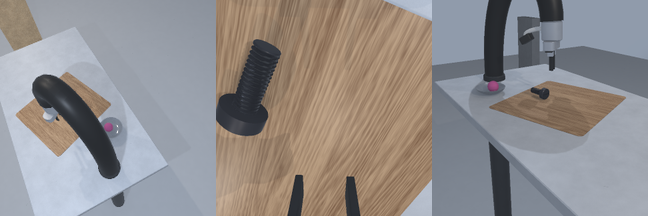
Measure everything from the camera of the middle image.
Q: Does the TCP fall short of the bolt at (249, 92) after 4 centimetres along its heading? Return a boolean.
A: true
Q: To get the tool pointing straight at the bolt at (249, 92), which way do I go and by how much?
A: 5.4 centimetres left and 3.2 centimetres up
